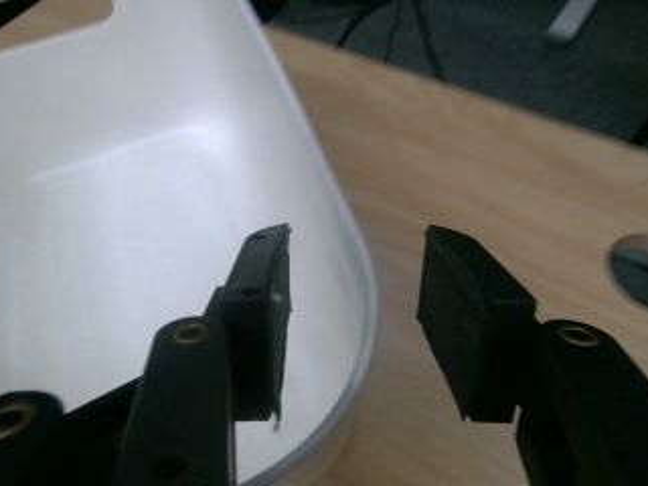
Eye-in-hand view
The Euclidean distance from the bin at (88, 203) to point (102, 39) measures 98 millimeters.
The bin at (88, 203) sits 265 millimeters from the camera.
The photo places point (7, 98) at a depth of 246 millimeters.
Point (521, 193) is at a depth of 274 millimeters.
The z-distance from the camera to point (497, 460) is 200 millimeters.
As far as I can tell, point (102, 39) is 256 millimeters from the camera.
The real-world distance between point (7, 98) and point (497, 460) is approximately 321 millimeters.
